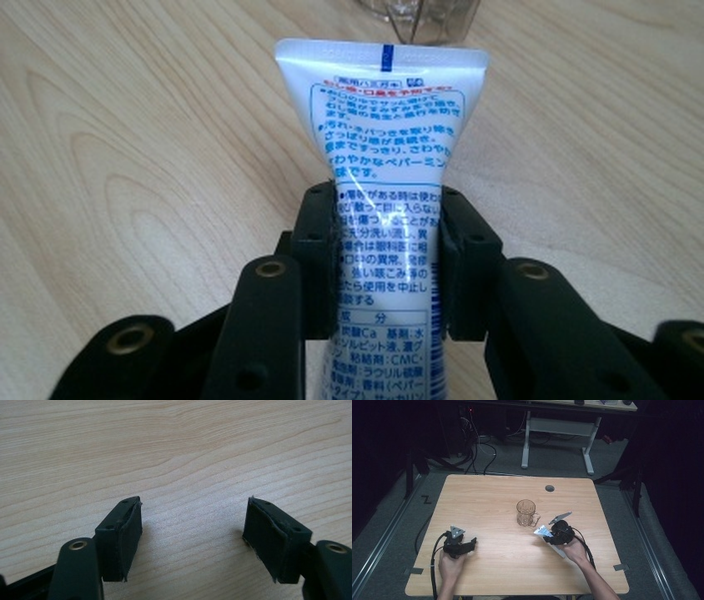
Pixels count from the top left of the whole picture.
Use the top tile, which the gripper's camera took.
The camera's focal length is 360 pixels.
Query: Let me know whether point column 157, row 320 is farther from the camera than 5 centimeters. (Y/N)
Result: Y
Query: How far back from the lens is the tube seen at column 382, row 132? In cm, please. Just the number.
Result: 9.1
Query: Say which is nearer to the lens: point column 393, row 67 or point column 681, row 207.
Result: point column 393, row 67
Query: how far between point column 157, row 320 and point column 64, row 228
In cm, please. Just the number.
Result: 12.8
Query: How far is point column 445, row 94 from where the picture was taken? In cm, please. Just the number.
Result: 9.4
